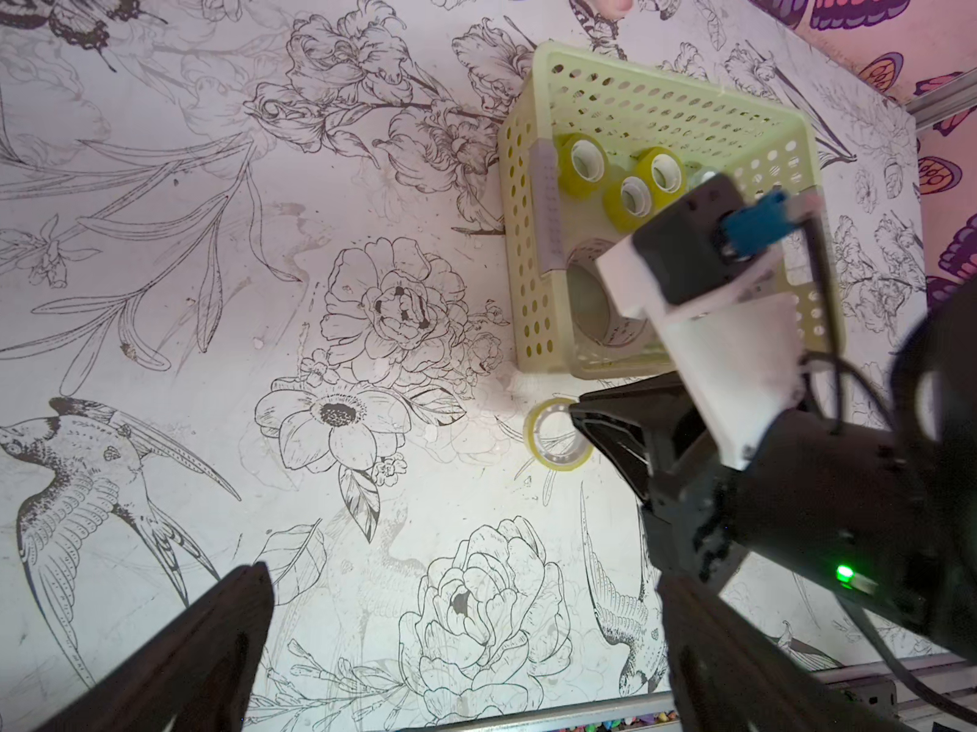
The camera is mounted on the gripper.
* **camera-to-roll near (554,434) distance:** 33 cm
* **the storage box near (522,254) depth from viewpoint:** 30 cm
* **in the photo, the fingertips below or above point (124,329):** below
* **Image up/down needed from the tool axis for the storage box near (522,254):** up
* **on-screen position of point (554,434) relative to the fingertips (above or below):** above
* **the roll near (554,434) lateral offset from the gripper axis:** 7 cm right
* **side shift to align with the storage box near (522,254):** 4 cm right
